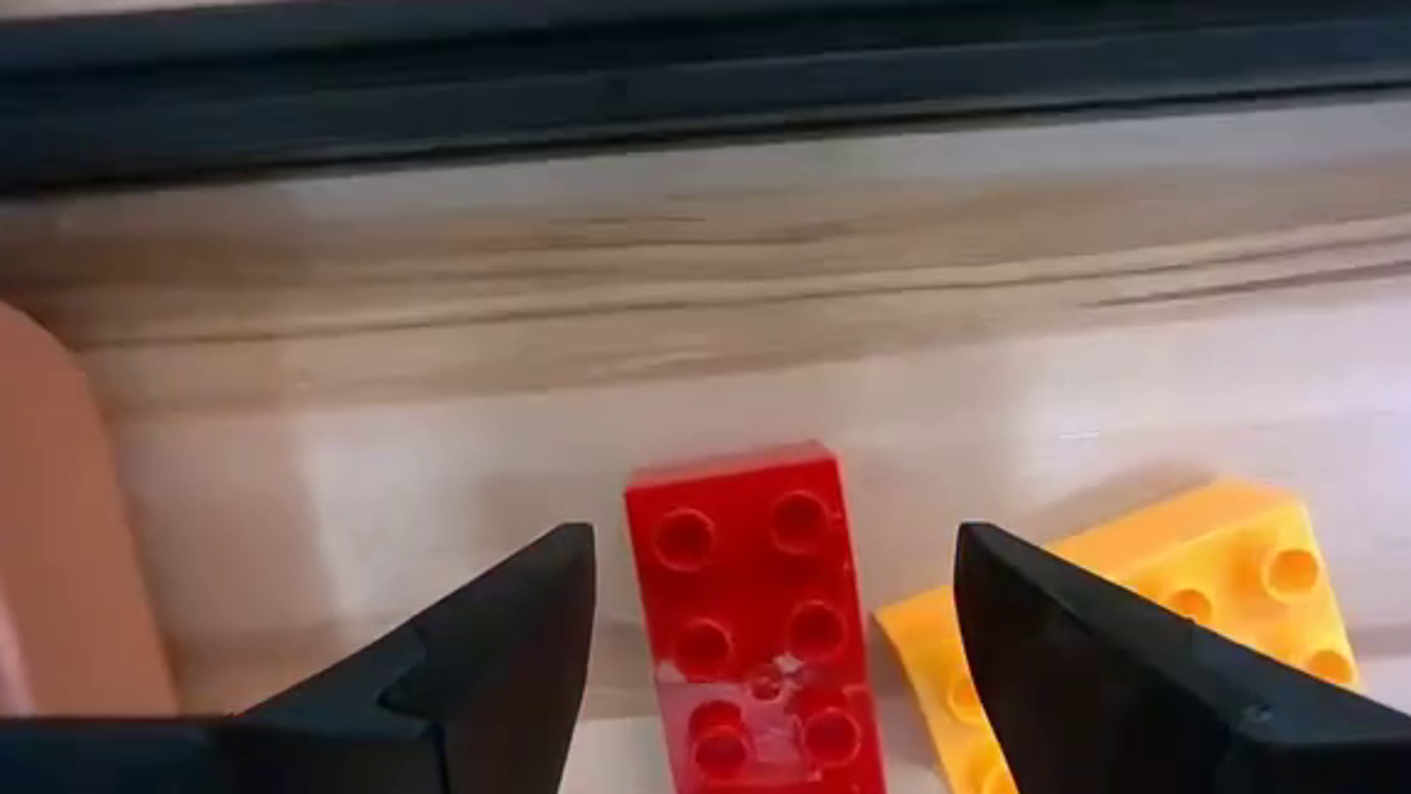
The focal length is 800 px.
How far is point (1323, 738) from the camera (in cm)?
5.5
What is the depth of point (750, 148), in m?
0.128
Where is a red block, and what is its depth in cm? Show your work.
Location: (736, 519)
Opposite edges: (657, 682), (861, 650)
Size in the image = √((861 − 657)² + (682 − 650)²) = 206 px
Physical size ≈ 2.9 cm
Depth = focal length × physical size ÷ size in the image = 800 × 2.9 ÷ 206 = 11.3 cm
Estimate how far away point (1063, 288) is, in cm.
13.1
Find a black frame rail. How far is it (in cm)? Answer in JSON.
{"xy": [610, 62], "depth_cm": 12.1}
